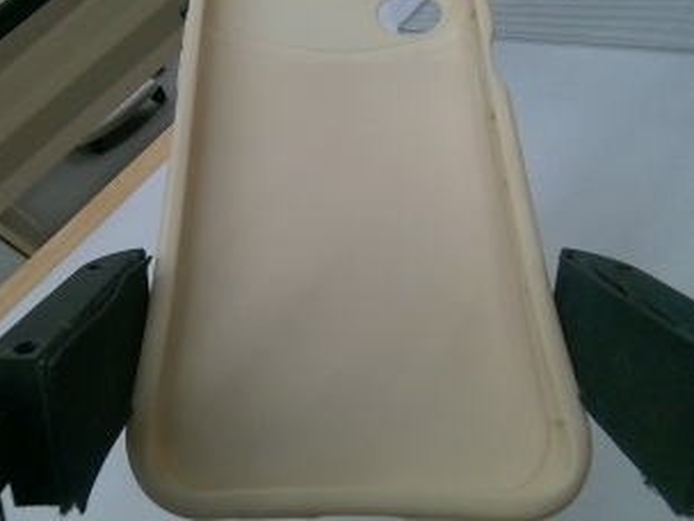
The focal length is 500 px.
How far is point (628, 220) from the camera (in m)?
0.229
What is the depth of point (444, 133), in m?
0.115
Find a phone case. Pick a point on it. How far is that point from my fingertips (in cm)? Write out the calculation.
Where the fingertips would meet: at (339, 279), depth ≈ 11.4 cm
Phone case: at (350, 257), depth ≈ 10.0 cm
Forward = object depth - fingertip depth = 10.0 - 11.4 = -1.4 cm
Right of the fingertips ≈ 0.1 cm
Down from the fingertips ≈ -0.5 cm
Distance = √(forward² + right² + down²) = √((-1.4)² + 0.1² + (-0.5)²) = 1.5 cm
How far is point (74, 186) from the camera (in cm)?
201.2
